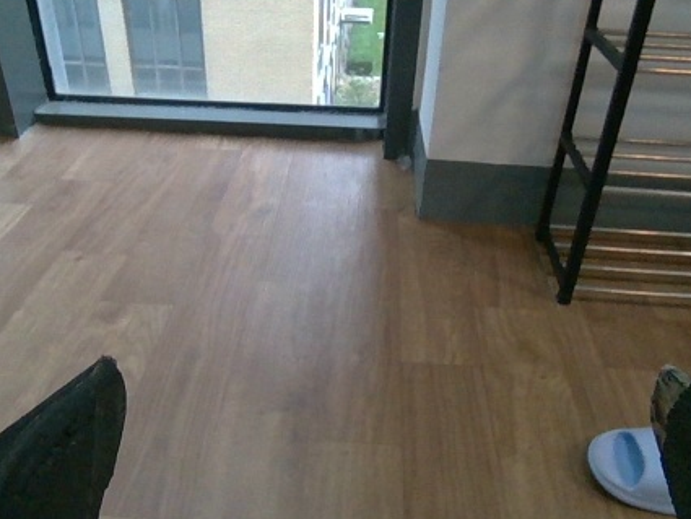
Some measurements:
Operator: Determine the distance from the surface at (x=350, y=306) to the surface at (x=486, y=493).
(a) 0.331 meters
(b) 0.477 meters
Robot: (a) 0.331 meters
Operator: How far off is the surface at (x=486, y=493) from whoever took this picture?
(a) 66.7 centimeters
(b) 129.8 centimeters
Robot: (a) 66.7 centimeters
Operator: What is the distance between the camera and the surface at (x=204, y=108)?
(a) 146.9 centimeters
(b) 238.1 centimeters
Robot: (a) 146.9 centimeters
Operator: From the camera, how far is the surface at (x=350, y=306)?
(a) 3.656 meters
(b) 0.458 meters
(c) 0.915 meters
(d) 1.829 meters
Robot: (c) 0.915 meters
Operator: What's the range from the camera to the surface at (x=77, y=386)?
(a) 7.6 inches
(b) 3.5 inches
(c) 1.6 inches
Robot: (b) 3.5 inches
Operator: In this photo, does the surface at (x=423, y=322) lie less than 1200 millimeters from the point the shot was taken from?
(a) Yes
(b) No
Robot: (a) Yes
